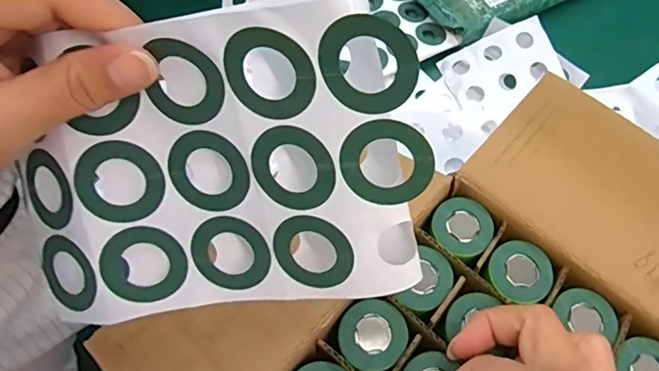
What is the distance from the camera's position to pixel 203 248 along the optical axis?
0.214 meters

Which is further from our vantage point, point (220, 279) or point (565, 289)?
point (565, 289)

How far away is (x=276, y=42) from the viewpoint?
165mm

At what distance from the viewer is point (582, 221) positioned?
0.262 meters

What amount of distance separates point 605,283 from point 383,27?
0.600 feet

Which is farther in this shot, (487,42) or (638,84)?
(487,42)

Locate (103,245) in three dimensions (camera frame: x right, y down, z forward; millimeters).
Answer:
(-84, 22, 212)

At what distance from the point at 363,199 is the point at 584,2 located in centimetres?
48.3

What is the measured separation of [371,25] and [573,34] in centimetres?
44.6

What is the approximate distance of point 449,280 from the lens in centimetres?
26.0

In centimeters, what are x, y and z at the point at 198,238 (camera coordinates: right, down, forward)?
(-5.0, 2.0, 21.2)

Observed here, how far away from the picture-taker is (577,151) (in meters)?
0.278

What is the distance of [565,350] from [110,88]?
0.196 m

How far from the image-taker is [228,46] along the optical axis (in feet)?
0.559

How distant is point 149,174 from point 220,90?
0.046m

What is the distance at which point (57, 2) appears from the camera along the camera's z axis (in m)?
0.171

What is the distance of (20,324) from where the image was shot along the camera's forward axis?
0.924 ft

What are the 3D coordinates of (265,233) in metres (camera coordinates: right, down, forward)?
(-0.023, 0.018, 0.204)

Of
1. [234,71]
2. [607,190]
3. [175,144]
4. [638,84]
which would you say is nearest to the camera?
[234,71]

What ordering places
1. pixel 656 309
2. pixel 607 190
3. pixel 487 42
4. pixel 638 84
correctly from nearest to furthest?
1. pixel 656 309
2. pixel 607 190
3. pixel 638 84
4. pixel 487 42

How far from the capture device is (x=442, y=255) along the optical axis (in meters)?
0.265

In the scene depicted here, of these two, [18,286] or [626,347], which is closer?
[626,347]

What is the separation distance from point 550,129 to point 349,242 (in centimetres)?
15.9
